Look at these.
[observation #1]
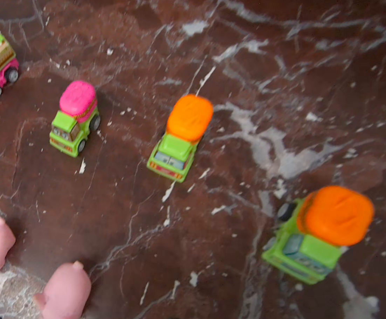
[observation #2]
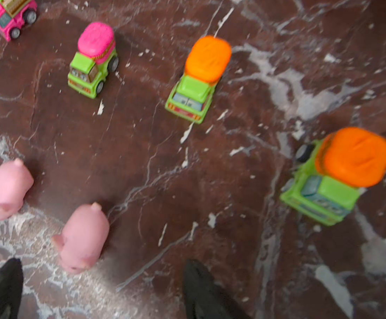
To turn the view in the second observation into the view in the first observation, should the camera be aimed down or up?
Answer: up
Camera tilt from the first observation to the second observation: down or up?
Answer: down
